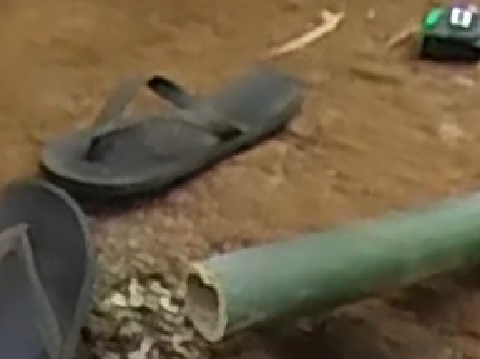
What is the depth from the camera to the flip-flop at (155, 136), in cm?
121.4
